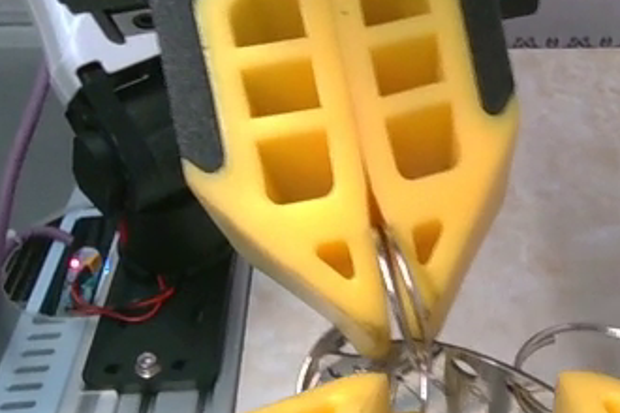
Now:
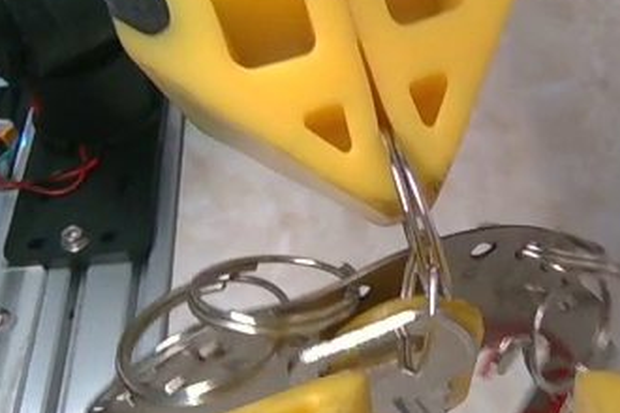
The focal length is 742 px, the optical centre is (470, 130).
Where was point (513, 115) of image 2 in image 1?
[563, 259]
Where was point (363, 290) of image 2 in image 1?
moved
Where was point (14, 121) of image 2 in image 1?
[99, 249]
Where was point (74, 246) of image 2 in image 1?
[146, 373]
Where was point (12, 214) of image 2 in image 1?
[92, 339]
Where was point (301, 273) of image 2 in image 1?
hidden
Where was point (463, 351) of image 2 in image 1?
moved
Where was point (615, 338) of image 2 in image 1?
out of view
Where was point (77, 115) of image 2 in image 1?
[161, 247]
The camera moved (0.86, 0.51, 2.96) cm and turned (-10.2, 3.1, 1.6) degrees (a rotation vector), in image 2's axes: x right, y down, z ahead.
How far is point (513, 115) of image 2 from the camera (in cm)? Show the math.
Same point in image 1: (563, 259)
Lens distortion: small
Corrected for the turn = (563, 259) rotated by (10.2, -3.1, -1.6) degrees = (523, 123)
Shift in x = 523 - 513 = 10 px
Pixels from centre = 523 - 470 = 53 px
Depth = (focal length * move right - pixels from centre * move ahead) / shift = (742 * 0.86 - 53 * 2.96) / 10 = (638.12 - 156.88) / 10 = 481.24 / 10 = 48.1 cm
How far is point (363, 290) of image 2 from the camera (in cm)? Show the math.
Same point in image 1: it moved, so can't triangulate
Depth by eye ≈ 10.6 cm
